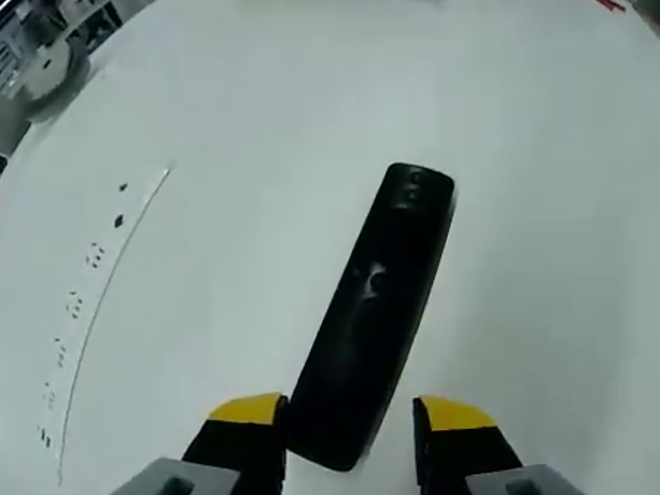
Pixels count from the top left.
Side to side, the width of the long black remote control is about 40 millimetres.
